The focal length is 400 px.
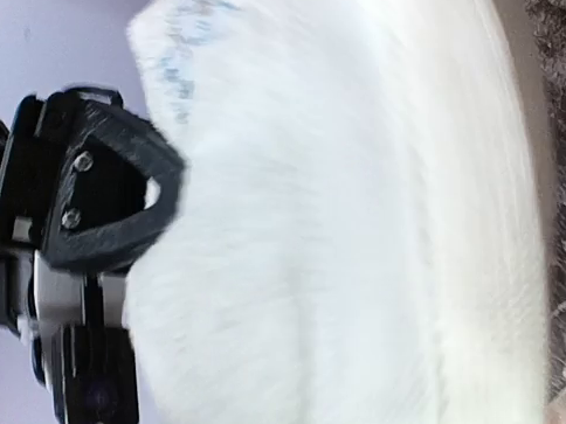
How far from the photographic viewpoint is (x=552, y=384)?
1.015 ft

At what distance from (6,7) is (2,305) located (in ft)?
1.912

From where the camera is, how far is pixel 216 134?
113 millimetres

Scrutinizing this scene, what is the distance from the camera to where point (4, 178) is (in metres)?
0.138

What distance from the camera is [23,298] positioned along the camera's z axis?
206 mm

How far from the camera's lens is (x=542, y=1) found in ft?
0.568

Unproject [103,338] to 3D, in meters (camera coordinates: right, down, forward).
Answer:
(-0.081, 0.056, 0.163)

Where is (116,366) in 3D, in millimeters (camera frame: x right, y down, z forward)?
(-76, 70, 163)

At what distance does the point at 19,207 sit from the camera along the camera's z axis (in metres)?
0.142

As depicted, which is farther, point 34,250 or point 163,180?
point 34,250

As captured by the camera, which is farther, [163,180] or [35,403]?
[35,403]

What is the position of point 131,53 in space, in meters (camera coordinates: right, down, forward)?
(-0.277, -0.297, 0.669)

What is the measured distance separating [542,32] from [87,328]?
0.286 metres

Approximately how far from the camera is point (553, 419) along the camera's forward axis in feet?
0.872

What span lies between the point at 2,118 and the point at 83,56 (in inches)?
8.15

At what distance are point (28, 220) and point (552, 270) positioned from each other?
0.345 metres

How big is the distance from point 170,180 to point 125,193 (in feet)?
0.131

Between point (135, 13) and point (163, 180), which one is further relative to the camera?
point (135, 13)

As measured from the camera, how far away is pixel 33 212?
0.480 feet

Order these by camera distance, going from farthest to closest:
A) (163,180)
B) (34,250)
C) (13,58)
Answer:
(13,58) → (34,250) → (163,180)

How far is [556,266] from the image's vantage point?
26.1 centimetres

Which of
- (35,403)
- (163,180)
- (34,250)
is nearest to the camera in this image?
(163,180)
